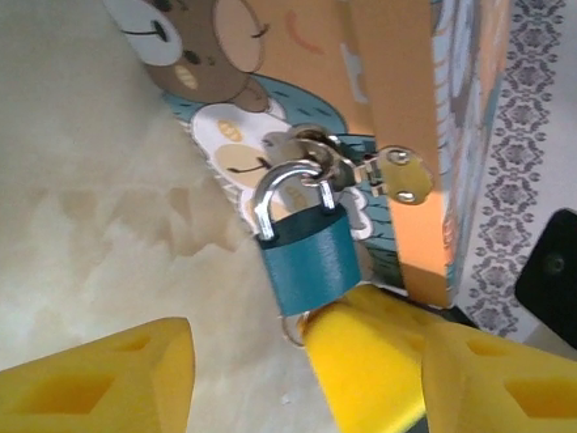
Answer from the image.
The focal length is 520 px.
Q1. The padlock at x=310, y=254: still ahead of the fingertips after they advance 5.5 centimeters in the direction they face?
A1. No.

